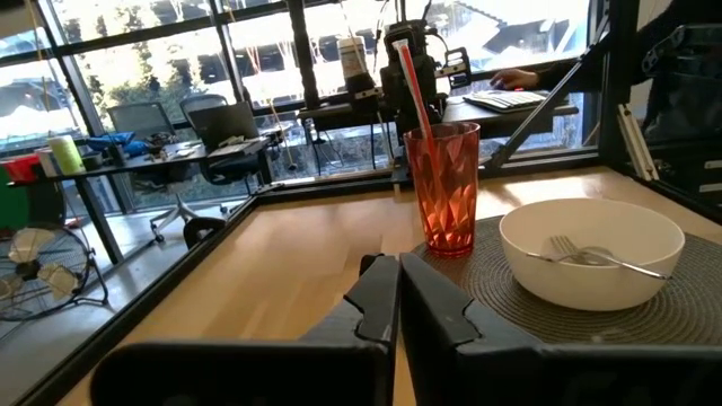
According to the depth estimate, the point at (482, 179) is thirty inches from the camera.
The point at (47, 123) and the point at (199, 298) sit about one hundred sixty-six inches from each other.
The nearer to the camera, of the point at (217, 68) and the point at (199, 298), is the point at (199, 298).
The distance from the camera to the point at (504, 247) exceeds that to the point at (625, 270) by three inches.
